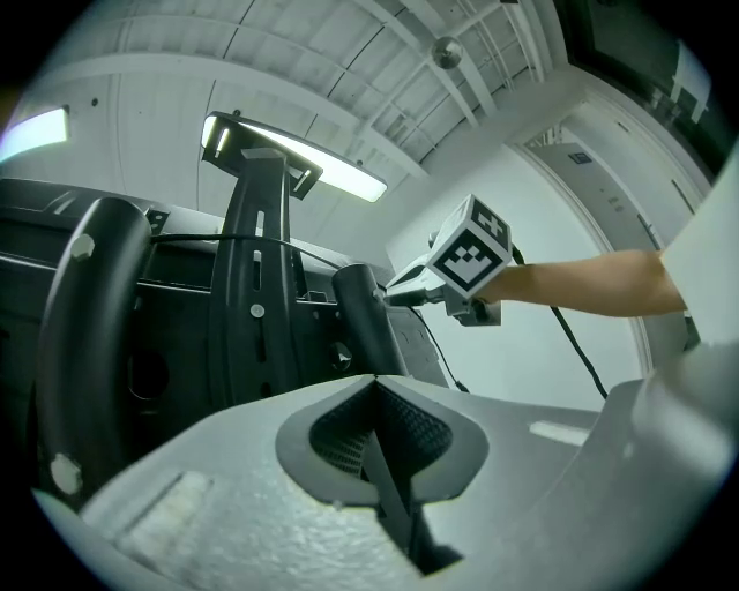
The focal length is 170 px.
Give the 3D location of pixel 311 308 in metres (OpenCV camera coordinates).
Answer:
(-0.063, 0.017, 0.174)

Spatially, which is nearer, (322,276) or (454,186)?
(322,276)

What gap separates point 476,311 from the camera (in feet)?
0.707

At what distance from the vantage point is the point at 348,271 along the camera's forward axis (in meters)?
0.183

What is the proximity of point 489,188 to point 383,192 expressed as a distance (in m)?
0.778

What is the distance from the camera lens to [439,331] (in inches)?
51.32

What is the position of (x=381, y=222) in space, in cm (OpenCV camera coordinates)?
(10.2, -75.4, 179.4)

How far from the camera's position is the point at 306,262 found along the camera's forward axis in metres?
0.338

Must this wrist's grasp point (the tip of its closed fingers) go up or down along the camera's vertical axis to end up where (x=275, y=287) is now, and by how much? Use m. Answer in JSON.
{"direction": "up", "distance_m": 0.057}

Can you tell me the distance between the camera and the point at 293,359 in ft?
0.426

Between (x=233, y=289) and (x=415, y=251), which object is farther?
(x=415, y=251)

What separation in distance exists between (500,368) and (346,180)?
1602 mm

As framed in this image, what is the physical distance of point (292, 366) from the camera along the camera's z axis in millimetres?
126

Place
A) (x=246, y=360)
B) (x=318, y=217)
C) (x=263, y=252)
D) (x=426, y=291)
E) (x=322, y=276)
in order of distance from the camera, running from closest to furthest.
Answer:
(x=246, y=360) → (x=263, y=252) → (x=426, y=291) → (x=322, y=276) → (x=318, y=217)

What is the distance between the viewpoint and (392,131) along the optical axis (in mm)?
1118

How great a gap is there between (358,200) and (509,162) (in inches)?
54.04

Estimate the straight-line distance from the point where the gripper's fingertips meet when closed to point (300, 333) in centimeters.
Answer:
8.4

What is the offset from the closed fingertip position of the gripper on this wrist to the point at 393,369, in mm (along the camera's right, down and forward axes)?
(11, 18, 42)

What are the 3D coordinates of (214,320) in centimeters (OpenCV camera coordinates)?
(-11.2, 2.0, 9.8)

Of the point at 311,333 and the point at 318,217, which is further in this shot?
the point at 318,217

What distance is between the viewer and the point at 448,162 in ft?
4.024

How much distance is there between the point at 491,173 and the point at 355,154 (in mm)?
1079

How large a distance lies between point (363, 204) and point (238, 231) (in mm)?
1814

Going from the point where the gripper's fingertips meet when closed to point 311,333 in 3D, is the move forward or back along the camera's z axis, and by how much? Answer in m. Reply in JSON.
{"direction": "forward", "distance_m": 0.050}

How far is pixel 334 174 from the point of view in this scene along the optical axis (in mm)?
956

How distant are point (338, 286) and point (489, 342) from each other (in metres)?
1.223

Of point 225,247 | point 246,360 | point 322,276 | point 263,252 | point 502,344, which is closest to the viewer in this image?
point 246,360
